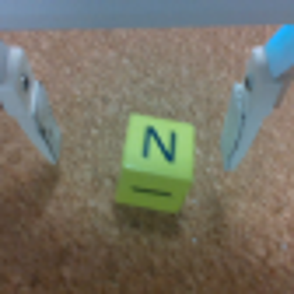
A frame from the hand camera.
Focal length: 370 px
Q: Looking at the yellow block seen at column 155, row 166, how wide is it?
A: 0.030m
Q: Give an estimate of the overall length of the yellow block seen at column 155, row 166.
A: 0.047m
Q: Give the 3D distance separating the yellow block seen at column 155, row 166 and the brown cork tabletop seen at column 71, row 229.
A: 0.055m
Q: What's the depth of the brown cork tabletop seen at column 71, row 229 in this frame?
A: 0.182m
